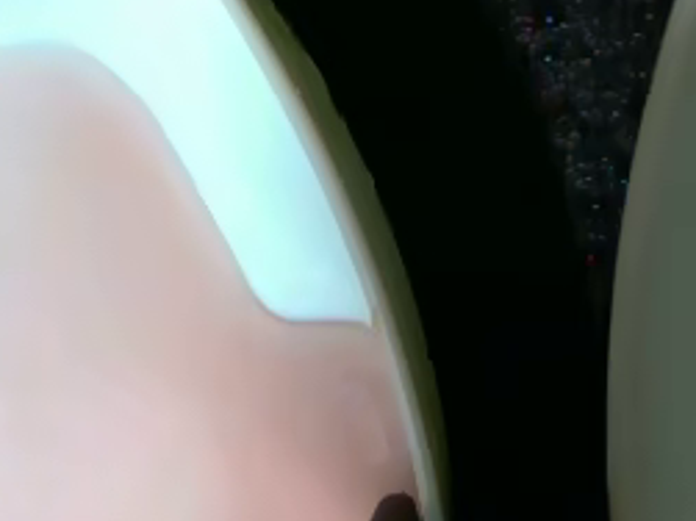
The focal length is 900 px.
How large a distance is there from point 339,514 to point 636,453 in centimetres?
3.4

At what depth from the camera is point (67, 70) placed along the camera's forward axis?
0.338ft

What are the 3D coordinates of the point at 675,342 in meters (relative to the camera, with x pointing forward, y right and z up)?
(0.083, 0.031, -0.008)

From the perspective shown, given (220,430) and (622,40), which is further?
(220,430)

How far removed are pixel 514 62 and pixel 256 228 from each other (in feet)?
0.105

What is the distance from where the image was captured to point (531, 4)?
0.279 feet

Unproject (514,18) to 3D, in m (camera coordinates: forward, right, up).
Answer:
(0.086, 0.016, 0.024)

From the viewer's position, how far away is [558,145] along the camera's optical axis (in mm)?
85

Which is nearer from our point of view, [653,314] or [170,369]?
[653,314]

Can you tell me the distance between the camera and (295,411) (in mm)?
101

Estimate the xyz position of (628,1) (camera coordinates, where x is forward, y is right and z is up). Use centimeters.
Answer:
(8.0, 2.6, 2.4)

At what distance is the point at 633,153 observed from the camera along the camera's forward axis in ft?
0.269

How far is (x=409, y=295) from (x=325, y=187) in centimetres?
1.4

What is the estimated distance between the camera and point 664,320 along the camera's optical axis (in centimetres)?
8.3

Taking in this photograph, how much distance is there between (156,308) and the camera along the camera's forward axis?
10.6 centimetres

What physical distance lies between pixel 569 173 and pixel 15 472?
8.2cm

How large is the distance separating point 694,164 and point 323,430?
4.8cm

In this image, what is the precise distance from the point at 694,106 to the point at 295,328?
0.153 feet

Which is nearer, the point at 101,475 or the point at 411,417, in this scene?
the point at 411,417

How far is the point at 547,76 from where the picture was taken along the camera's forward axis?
0.085 metres

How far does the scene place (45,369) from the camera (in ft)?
0.379
